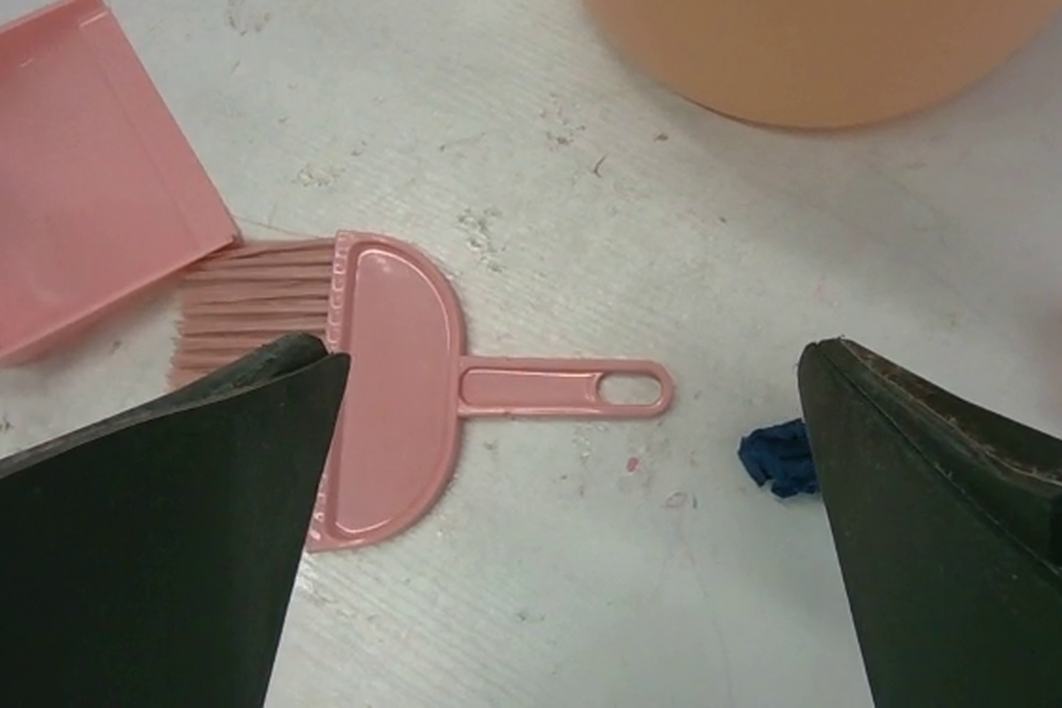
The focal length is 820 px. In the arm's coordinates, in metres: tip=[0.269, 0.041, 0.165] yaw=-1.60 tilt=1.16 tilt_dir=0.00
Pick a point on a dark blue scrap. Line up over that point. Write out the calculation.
Dark blue scrap: pixel (772, 450)
Where the gripper would land: (600, 429)
Gap right in the image ≈ 0.061 m
Gap up in the image ≈ -0.008 m
Image right, in the arm's axes = (cos(yaw), sin(yaw)) = (cos(-1.60), sin(-1.60)) = (-0.029, -1.000)
Image up, in the arm's axes = (-sin(yaw), cos(yaw)) = (1.000, -0.029)
Move = gap right × image right + gap up × image up = 0.061 × (-0.029, -1.000) + (-0.008) × (1.000, -0.029) = (-0.010, -0.061) m
Target = tip + move = (0.269, 0.041) + (-0.010, -0.061) = (0.259, -0.020) m
Length of the move = √((-0.010)² + (-0.061)²) = 0.062 m
Lined up already (within 0.02 m)? 0.062 ≥ 0.02, so no
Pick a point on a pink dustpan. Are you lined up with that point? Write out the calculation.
Pink dustpan: pixel (17, 191)
Where the gripper would land: (600, 429)
Gap right in the image ≈ -0.248 m
Gap up in the image ≈ 0.100 m
Image right, in the arm's axes = (cos(yaw), sin(yaw)) = (cos(-1.60), sin(-1.60)) = (-0.029, -1.000)
Image up, in the arm's axes = (-sin(yaw), cos(yaw)) = (1.000, -0.029)
Move = gap right × image right + gap up × image up = -0.248 × (-0.029, -1.000) + 0.100 × (1.000, -0.029) = (0.107, 0.245) m
Target = tip + move = (0.269, 0.041) + (0.107, 0.245) = (0.376, 0.286) m
Length of the move = √(0.107² + 0.245²) = 0.267 m
Lined up (within 0.02 m)? 0.267 ≥ 0.02, so no
